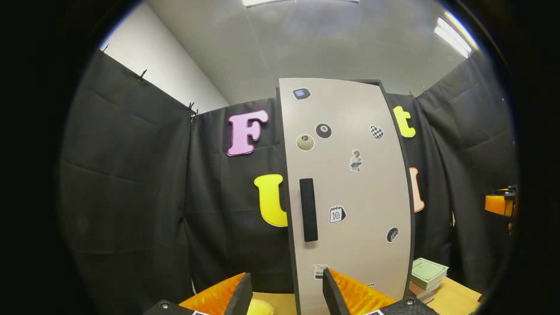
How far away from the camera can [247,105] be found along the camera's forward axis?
1350mm

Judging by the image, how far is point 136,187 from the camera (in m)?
0.849

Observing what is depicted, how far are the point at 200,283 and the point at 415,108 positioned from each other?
6.780 feet

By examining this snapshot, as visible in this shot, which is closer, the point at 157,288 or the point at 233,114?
the point at 157,288

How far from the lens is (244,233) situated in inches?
38.69

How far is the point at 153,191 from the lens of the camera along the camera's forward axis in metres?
0.959

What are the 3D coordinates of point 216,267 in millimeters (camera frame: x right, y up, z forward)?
(-400, -747, 946)

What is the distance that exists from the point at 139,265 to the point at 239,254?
0.604m

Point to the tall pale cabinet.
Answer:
(360,202)

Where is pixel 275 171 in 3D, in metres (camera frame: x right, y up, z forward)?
(-0.027, -0.086, 1.083)

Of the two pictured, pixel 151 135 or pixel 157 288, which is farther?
pixel 151 135

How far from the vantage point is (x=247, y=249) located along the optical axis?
945mm

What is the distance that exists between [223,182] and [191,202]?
0.278 meters

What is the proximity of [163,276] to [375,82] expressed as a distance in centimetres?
146.9

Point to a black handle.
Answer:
(308, 209)

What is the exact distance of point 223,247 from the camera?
980mm

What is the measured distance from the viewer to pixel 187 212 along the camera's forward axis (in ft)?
3.682

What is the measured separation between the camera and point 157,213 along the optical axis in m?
0.934
